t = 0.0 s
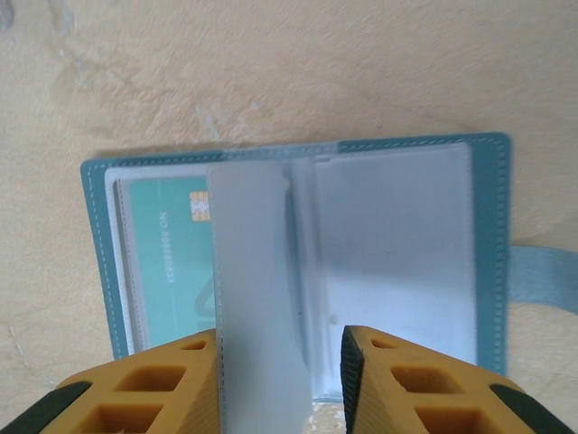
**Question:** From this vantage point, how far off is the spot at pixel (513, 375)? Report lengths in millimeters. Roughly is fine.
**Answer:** 140

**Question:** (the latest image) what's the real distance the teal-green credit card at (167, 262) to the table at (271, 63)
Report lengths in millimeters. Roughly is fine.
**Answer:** 84

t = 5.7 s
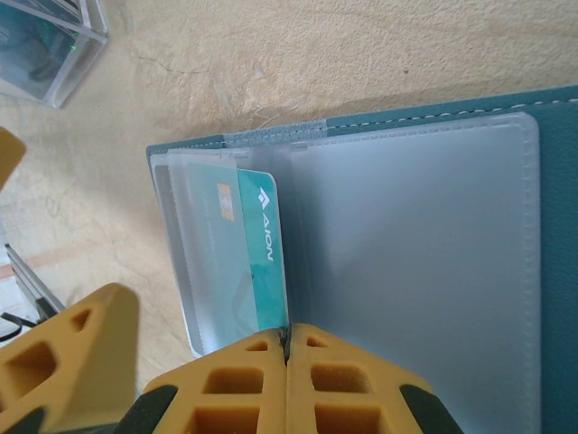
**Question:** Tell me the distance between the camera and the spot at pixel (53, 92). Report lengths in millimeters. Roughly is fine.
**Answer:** 218

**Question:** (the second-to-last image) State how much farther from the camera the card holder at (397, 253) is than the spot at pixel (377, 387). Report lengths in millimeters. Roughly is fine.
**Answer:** 67

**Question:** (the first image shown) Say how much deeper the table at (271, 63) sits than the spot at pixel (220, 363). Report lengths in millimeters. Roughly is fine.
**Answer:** 52

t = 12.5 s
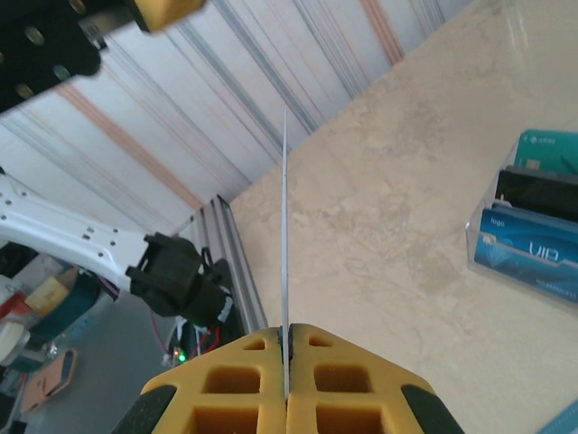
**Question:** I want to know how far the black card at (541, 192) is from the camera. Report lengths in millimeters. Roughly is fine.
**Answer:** 290

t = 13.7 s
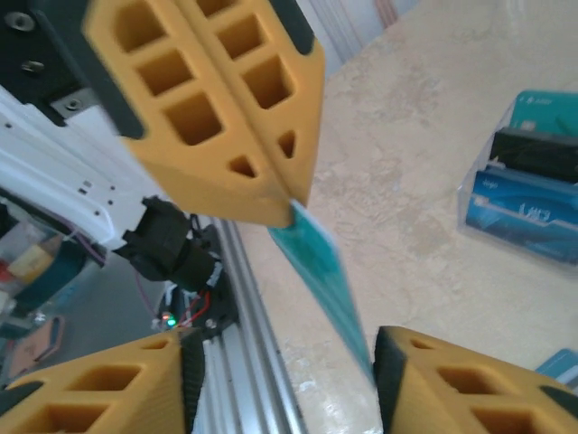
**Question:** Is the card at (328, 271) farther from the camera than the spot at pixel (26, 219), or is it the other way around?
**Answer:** spot at pixel (26, 219)

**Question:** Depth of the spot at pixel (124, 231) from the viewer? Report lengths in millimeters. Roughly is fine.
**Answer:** 399

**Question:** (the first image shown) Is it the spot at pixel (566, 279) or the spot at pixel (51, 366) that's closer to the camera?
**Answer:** spot at pixel (566, 279)

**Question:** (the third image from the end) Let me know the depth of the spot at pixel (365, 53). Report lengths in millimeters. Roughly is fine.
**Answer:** 82

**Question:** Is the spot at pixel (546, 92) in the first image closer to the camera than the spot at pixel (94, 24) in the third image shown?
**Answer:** Yes.

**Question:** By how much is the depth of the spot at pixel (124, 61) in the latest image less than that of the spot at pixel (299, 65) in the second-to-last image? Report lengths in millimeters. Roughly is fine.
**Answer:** 618

